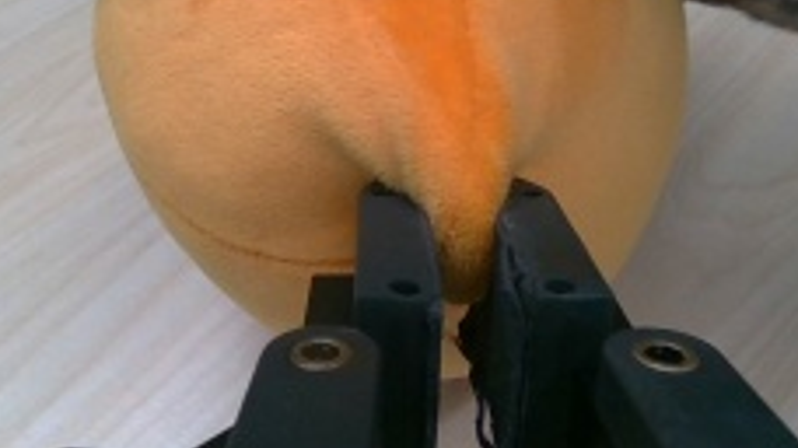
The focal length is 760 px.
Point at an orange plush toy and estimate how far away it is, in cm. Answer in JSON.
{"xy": [393, 5], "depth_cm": 8.8}
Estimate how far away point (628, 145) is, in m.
0.117
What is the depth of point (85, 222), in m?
0.230
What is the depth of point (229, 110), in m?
0.097
